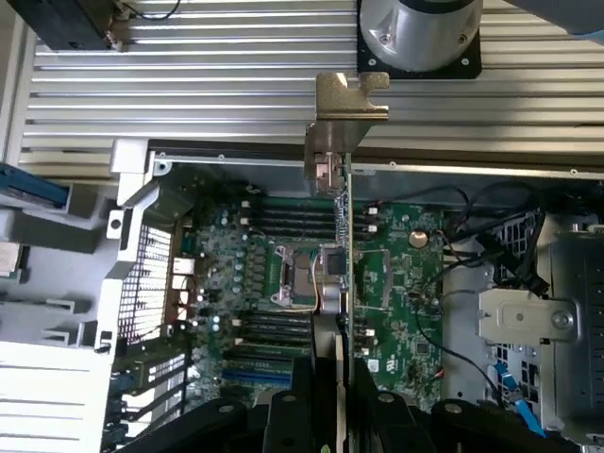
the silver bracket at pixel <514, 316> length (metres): 0.084
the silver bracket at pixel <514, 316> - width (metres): 0.047
